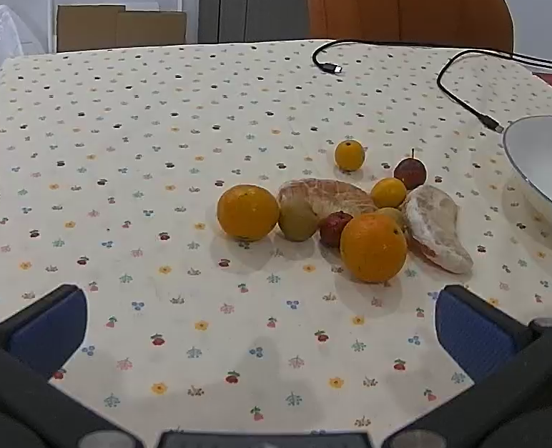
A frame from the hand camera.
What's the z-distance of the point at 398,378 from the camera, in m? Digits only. 0.272
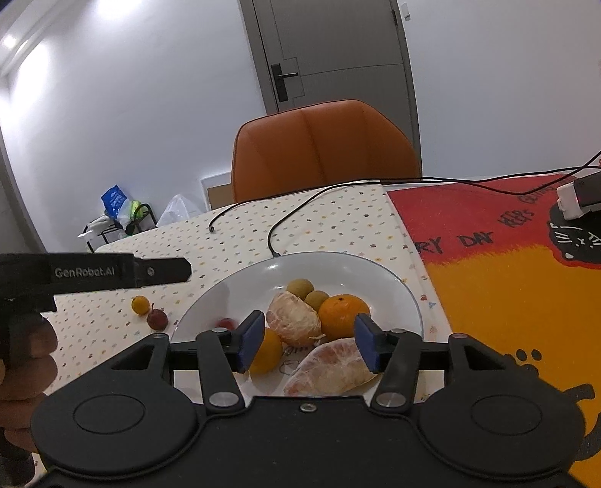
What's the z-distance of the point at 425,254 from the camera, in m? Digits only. 0.316
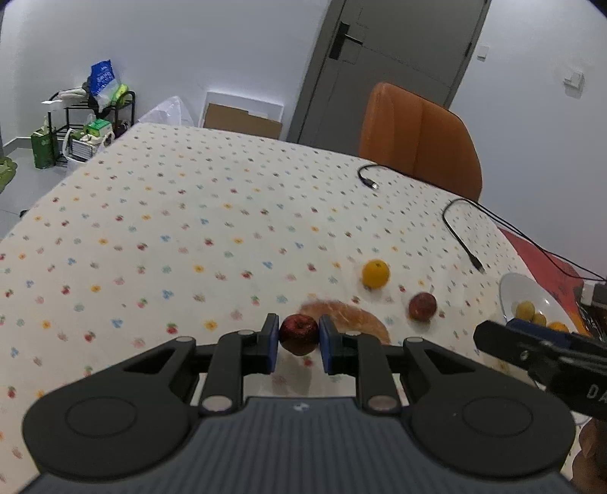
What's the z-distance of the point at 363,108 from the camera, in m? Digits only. 1.467
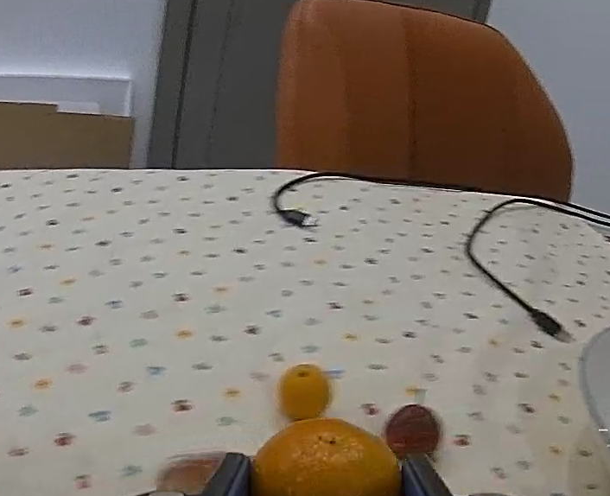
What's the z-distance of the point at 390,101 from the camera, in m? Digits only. 0.724
